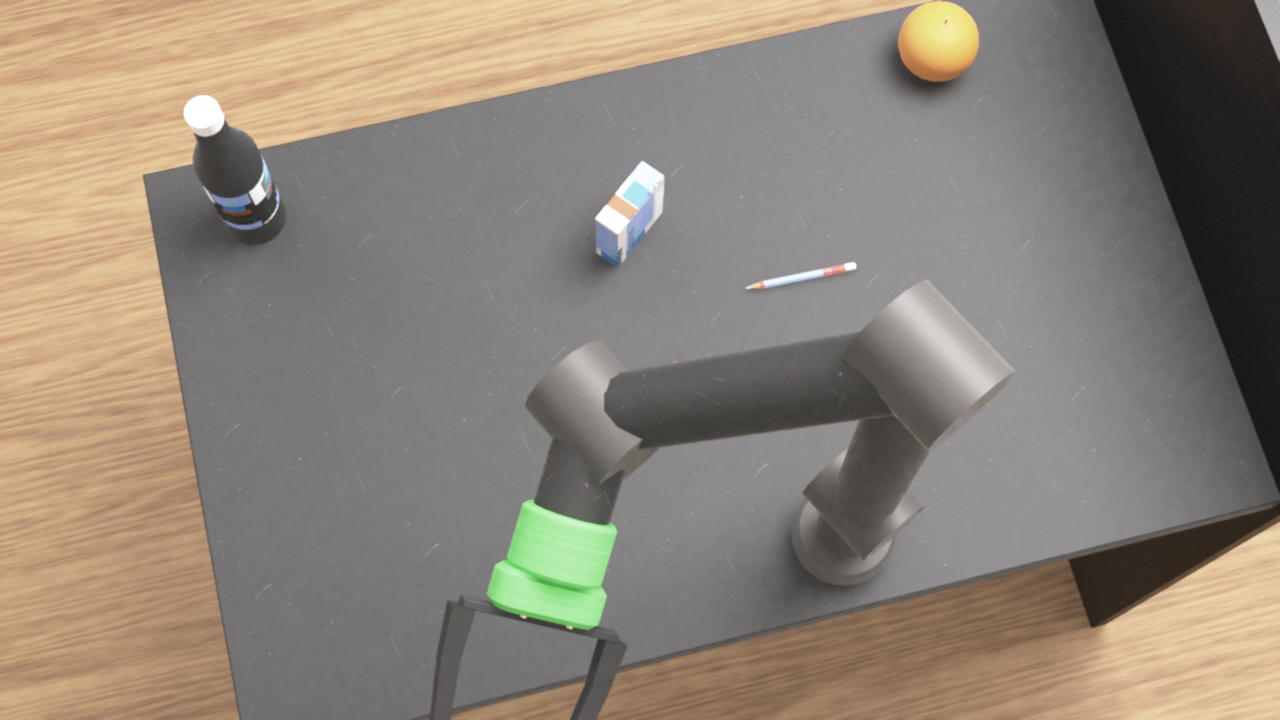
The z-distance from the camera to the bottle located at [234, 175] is 1.53 metres.
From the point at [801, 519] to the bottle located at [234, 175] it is 0.60 metres.
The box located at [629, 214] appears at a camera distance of 1.59 metres.
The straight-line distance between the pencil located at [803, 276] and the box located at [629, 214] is 0.19 metres.
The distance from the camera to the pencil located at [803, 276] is 1.66 metres.
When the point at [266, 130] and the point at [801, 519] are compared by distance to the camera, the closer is the point at [801, 519].
